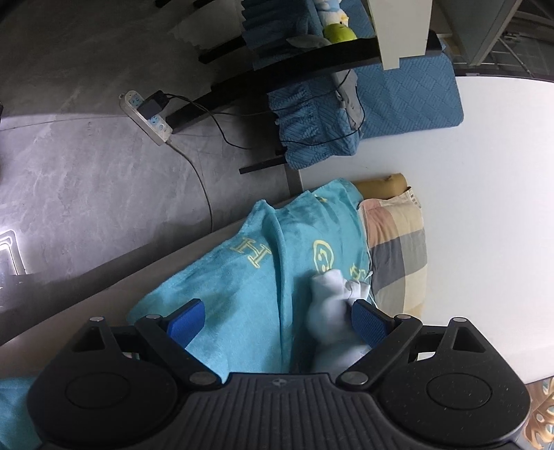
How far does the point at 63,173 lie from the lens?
14.55 inches

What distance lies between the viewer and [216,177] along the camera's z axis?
0.82 m

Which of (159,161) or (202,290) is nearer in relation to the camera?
(202,290)

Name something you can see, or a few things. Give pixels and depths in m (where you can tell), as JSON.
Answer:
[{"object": "teal towel", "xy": [249, 277], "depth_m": 0.270}, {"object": "bunched white garment", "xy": [329, 311]}, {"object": "power strip", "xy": [154, 122], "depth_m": 0.560}, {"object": "checked cloth", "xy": [398, 249], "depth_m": 0.900}]

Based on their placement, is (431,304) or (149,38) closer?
(149,38)

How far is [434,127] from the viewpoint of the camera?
92.0 centimetres

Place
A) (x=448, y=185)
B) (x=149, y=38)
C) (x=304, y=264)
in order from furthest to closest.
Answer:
(x=448, y=185), (x=149, y=38), (x=304, y=264)

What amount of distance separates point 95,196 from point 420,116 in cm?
120.0

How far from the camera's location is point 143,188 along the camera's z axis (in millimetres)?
562

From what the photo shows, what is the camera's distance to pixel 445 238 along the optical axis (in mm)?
1044

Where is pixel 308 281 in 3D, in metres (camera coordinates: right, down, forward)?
(0.041, 0.057, 0.368)

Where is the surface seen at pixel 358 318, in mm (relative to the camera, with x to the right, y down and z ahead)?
(42, 42, 131)

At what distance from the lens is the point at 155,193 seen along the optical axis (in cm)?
59.8

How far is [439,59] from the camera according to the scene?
0.74 metres

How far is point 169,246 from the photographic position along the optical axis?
63.4cm

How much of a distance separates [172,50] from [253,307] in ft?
2.74

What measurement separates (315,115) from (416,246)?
643 millimetres

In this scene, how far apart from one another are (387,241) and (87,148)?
0.95 meters
